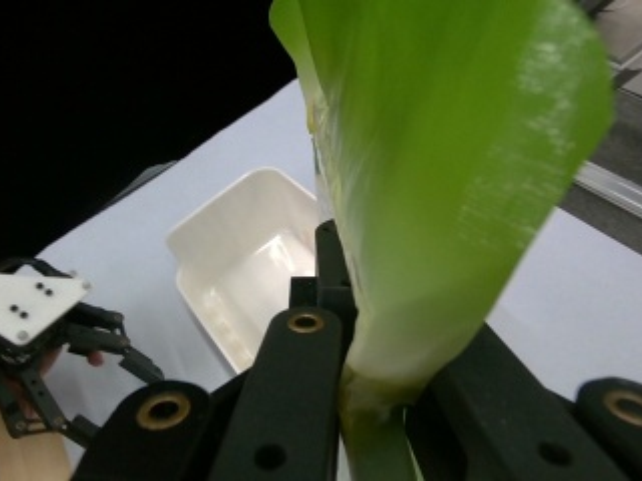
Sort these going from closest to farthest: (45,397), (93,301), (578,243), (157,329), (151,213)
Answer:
(45,397), (578,243), (157,329), (93,301), (151,213)

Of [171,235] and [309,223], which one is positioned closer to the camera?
[171,235]

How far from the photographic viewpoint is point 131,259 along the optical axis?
1.700 feet

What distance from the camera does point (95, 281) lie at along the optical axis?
0.511 m

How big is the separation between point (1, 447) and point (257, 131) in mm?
451

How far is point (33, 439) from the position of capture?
423 mm

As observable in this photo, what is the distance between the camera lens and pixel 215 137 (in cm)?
60.8

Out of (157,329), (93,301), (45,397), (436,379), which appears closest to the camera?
(436,379)

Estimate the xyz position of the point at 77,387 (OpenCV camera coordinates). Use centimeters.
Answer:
(-24.7, 15.0, 44.4)

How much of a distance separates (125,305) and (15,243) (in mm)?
1036

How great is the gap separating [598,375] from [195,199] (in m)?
0.459

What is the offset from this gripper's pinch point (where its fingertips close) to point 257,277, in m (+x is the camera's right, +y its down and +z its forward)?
(-0.077, 0.032, 0.347)

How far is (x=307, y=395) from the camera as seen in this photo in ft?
0.195

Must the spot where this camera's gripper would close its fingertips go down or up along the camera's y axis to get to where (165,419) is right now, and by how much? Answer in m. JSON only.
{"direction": "down", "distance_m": 0.017}

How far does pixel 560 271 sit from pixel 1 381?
1.486 feet

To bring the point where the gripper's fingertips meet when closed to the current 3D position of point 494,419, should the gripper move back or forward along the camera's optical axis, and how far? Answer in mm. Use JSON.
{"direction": "back", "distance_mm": 56}

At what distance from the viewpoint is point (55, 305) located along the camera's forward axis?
299 mm

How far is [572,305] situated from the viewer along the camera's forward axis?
36.6 centimetres

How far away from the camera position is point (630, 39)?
152.6 cm

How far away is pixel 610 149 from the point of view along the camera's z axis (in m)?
1.287

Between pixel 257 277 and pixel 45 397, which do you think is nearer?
pixel 45 397

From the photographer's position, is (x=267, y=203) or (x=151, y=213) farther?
(x=151, y=213)

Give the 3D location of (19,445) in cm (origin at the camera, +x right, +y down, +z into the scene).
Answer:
(-29.2, 19.9, 42.4)

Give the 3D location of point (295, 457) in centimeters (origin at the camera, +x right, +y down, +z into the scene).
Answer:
(-0.3, 2.5, 5.0)

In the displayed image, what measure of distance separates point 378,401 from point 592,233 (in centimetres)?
41.0

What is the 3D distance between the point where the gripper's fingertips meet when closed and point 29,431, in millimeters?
321

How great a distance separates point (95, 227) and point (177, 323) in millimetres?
202
